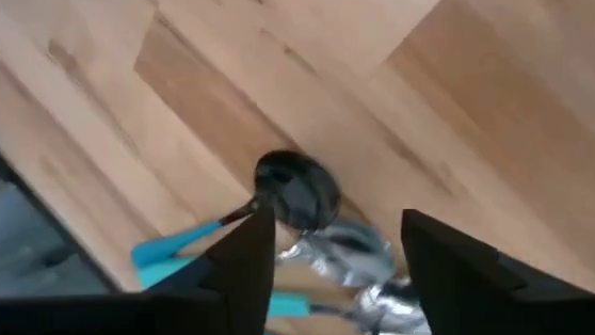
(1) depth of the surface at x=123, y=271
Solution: Looks like 28.7 cm.
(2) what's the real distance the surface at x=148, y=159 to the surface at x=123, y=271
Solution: It's about 12.2 cm.
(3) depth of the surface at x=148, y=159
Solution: I'd say 22.0 cm.
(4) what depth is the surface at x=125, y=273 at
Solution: 28.7 cm, roughly.
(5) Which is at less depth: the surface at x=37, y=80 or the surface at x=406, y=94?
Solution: The surface at x=406, y=94 sits closer.
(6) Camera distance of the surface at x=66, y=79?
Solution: Looks like 23.0 cm.
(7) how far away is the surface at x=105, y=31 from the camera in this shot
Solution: That's 19.7 cm.
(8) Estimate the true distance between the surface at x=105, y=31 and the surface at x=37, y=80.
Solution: They're about 8.9 cm apart.
